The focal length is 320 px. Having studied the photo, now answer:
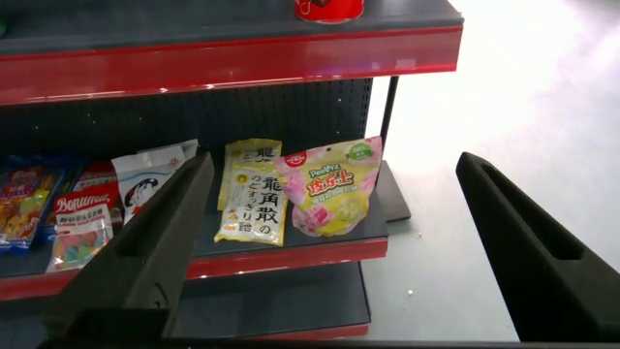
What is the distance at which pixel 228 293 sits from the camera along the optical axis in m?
0.96

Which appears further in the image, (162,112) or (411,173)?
(411,173)

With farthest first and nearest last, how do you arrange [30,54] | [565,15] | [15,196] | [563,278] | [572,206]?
[565,15] > [572,206] > [15,196] > [30,54] > [563,278]

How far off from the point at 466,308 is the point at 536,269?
3.681ft

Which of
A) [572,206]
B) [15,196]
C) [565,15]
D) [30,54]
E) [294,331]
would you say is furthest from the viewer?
[565,15]

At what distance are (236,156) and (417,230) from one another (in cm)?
78.3

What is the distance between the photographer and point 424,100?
161.4 cm

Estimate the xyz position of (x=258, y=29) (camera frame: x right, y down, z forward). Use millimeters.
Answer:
(-46, -129, 277)

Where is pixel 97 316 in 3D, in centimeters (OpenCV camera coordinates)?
(-4.1, 2.7, 6.1)

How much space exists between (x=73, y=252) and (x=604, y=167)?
6.244ft

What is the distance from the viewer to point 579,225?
1227 millimetres

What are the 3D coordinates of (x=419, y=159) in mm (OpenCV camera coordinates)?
(481, -79, 1410)

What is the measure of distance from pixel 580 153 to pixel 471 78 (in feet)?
2.01

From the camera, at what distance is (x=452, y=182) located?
4.392 ft

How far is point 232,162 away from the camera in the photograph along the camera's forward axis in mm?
718

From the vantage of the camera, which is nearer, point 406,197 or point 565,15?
point 406,197

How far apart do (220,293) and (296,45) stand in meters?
0.86

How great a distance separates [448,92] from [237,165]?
1.34m

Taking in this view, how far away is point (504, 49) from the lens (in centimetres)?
182.0

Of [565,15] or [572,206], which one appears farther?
[565,15]

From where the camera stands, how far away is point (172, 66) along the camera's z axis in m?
0.27

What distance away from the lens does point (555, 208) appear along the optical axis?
1.27 meters

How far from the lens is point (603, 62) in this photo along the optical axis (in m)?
1.78
